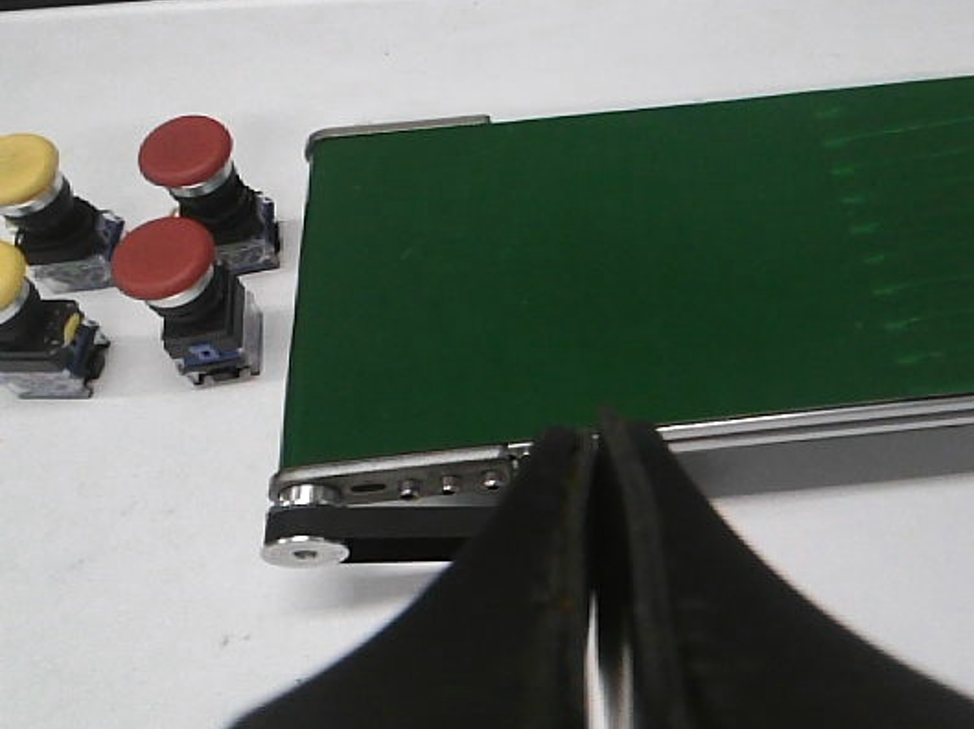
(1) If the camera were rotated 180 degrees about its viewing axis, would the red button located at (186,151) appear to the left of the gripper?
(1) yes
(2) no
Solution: 2
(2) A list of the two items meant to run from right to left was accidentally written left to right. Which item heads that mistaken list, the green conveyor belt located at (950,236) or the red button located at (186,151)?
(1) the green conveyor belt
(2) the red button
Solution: 2
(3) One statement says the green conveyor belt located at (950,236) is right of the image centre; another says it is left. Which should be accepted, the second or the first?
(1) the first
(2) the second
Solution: 1
